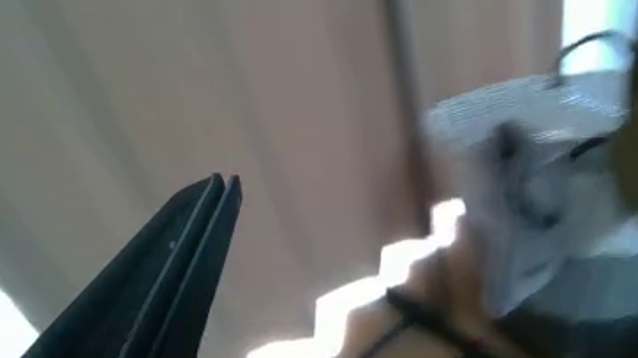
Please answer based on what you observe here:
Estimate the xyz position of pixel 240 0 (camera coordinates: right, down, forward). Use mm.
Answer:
(-110, -258, 879)

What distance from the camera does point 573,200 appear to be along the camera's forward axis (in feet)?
2.44

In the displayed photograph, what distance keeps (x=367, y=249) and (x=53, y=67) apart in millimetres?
719

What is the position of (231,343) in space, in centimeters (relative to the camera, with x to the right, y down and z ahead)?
(-16.1, 30.6, 109.3)

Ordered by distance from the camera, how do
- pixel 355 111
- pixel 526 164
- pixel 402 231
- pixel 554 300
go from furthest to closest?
pixel 402 231 → pixel 355 111 → pixel 554 300 → pixel 526 164

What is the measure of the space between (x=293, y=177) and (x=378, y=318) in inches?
14.77

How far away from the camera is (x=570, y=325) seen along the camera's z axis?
0.93 meters

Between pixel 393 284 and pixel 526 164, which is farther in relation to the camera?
pixel 393 284

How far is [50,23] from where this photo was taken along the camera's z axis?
72.5 centimetres

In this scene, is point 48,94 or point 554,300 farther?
point 554,300

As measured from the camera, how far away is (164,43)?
820mm

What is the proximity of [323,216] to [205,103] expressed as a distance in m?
0.35

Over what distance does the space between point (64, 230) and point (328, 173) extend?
1.515 feet

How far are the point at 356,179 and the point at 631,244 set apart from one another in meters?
0.54

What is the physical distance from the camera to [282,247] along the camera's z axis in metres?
1.08

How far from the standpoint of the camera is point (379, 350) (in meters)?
1.15

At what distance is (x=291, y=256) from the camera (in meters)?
1.11

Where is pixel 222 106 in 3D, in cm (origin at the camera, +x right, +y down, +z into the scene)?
(-14.1, -10.8, 90.5)

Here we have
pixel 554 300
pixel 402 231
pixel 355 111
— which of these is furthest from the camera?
pixel 402 231

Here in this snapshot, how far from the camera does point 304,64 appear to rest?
98.0 cm

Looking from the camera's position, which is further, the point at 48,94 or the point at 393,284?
the point at 393,284

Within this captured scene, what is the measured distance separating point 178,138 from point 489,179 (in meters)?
0.45

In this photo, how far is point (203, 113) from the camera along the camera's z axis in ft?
2.92
